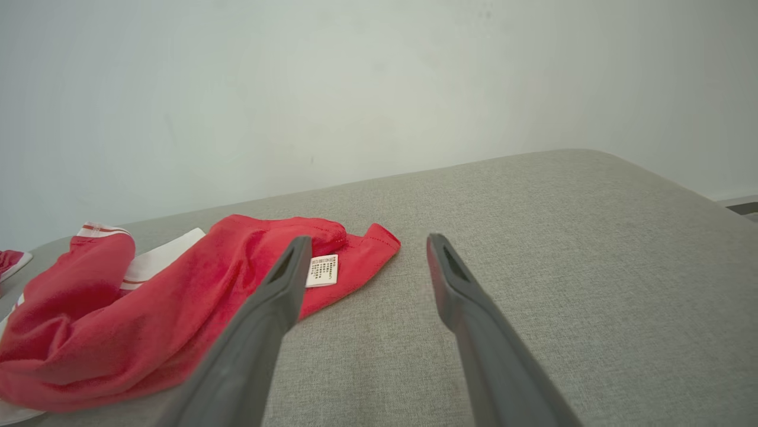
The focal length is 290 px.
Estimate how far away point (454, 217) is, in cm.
31.0
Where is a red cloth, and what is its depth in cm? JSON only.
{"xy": [101, 347], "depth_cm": 16.4}
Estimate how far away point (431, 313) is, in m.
0.214
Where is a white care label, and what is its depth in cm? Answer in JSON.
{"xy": [322, 273], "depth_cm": 23.6}
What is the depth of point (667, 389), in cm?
14.6
